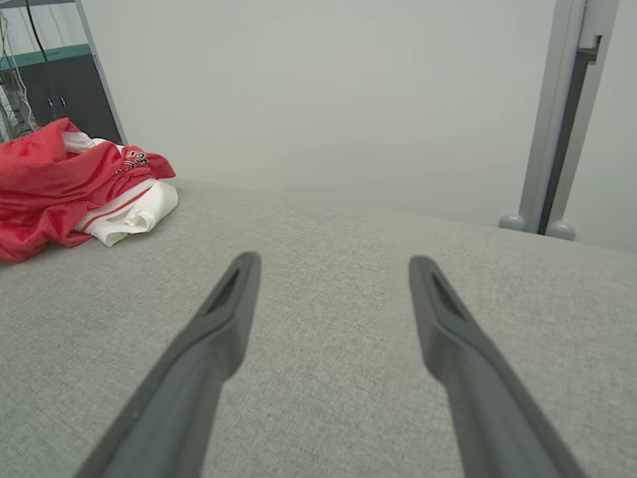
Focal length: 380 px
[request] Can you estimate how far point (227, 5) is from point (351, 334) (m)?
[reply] Around 0.695 m
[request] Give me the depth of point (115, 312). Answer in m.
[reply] Around 0.272 m
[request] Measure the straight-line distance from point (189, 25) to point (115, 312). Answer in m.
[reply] Around 0.689 m
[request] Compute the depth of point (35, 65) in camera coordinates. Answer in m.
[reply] Around 1.674 m
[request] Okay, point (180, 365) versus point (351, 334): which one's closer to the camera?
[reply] Point (180, 365)
